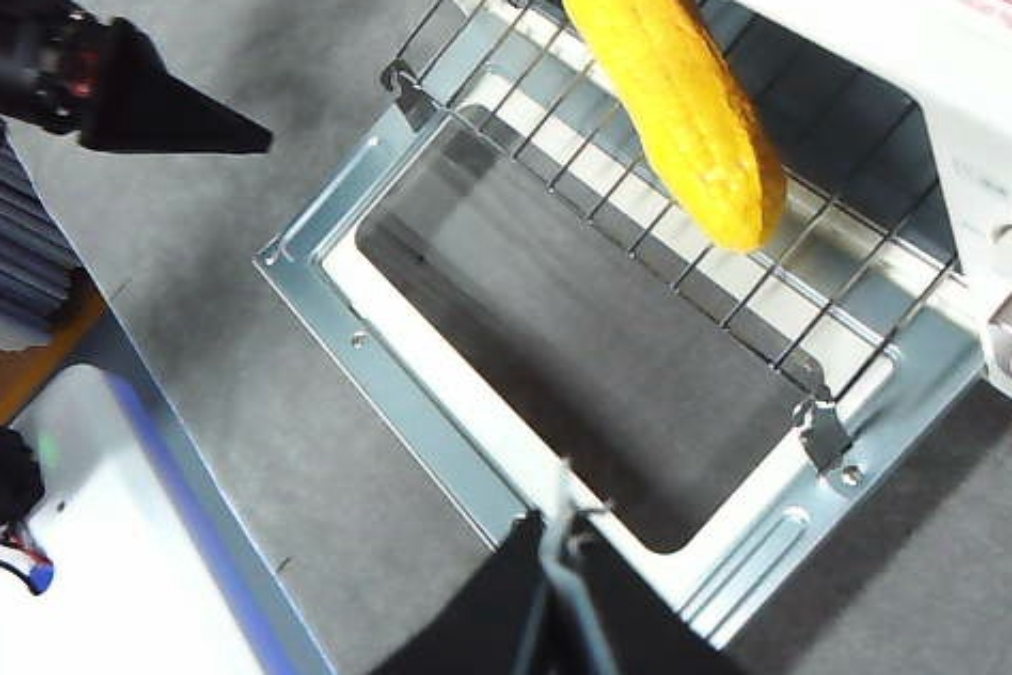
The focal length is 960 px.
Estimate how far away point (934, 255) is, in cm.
32.1
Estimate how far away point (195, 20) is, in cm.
63.0
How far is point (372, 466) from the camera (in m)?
0.446
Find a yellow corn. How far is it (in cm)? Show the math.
Location: (630, 7)
Edge pixels: (631, 117), (724, 64)
Size in the image = sqrt((724 - 631)^2 + (117 - 64)^2) = 107 px
Physical size: about 3.5 cm
Distance = focal length * physical size / size in the image = 960 * 3.5 / 107 = 31.4 cm
